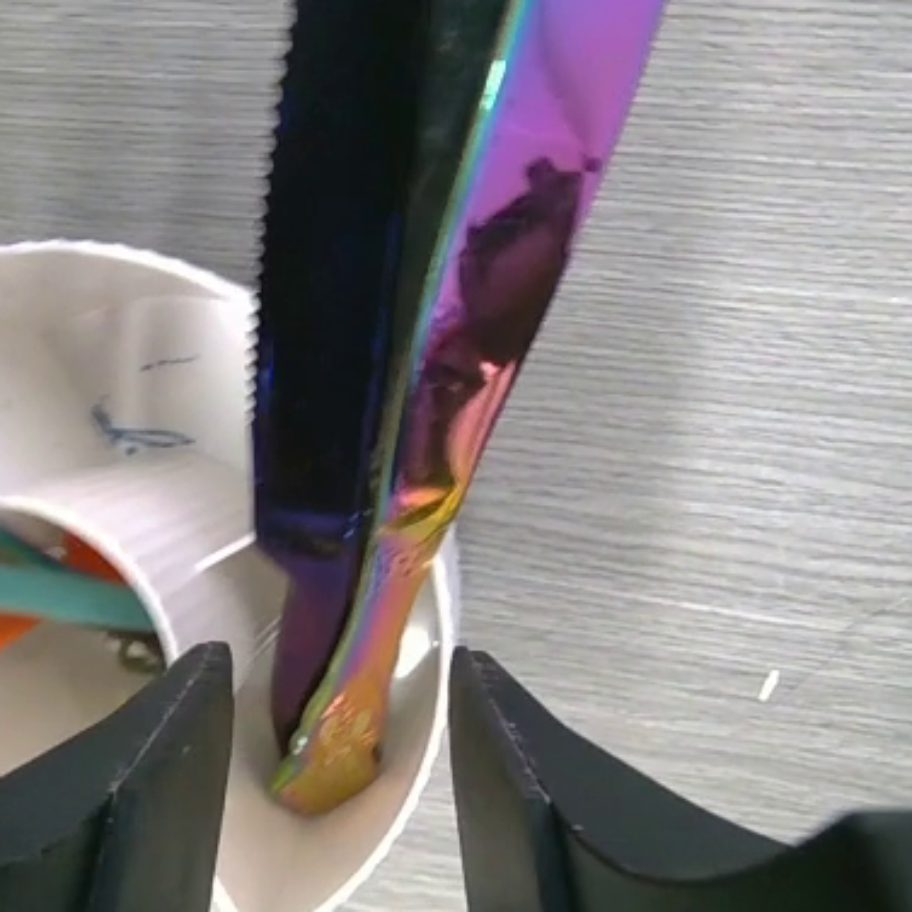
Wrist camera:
Say whether the cup located at (139, 509) is less than 40 mm from the pincer tips. Reply YES or NO.
Answer:
NO
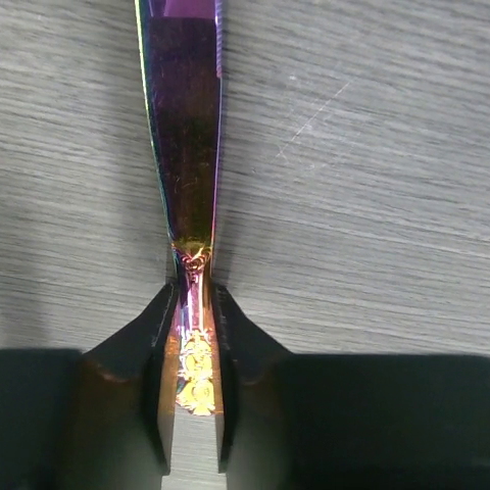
Say whether the iridescent utensil is less than 120 mm from the pincer tips. Reply YES or NO.
Answer:
YES
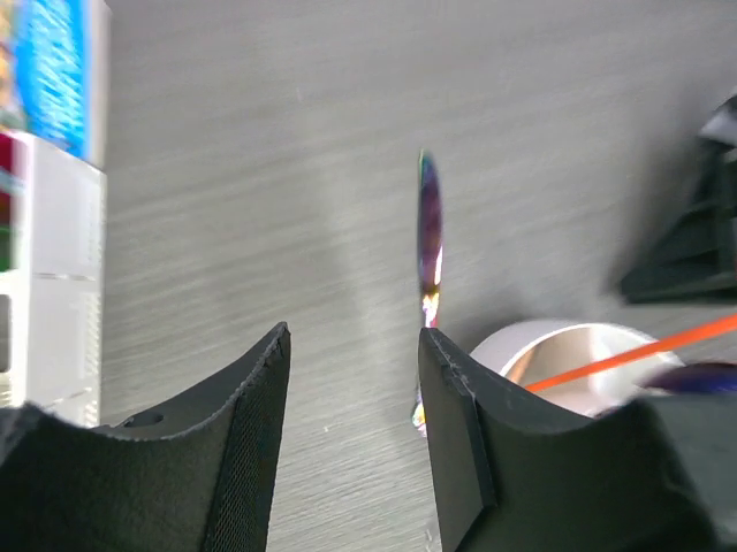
Say whether the white divided cup is less than 200 mm from the pincer tips. Reply YES or NO.
Answer:
NO
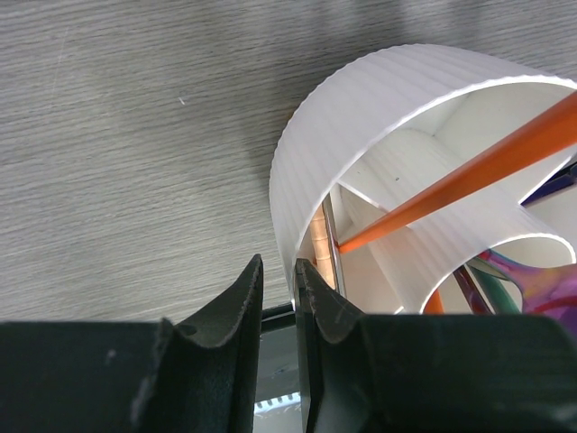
Say whether the orange chopstick located at (480, 171) is less than 200 mm from the pincer tips. Reply YES or NO.
Answer:
YES
